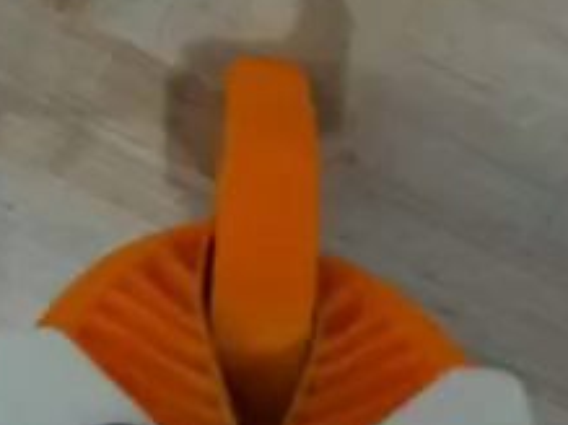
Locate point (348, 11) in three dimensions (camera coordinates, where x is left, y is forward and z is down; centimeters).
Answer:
(-1.5, 22.4, -4.7)

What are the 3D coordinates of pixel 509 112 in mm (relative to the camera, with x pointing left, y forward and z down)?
(-55, 236, -24)

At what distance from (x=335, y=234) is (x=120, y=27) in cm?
7.9

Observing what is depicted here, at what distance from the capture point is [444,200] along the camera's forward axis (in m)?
0.250

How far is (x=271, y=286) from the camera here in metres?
0.187

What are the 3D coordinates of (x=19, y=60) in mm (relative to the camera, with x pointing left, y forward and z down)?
(66, 233, -38)

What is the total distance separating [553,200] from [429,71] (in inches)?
1.94

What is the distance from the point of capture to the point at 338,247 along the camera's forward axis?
258 mm

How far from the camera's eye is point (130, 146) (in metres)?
0.245

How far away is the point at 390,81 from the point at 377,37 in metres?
0.012

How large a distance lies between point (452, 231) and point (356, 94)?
48 mm

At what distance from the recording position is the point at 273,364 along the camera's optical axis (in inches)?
7.22

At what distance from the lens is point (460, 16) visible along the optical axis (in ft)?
0.734

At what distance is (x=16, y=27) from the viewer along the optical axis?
0.229m

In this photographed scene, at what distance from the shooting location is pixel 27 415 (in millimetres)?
156

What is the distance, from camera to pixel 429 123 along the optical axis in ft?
0.782
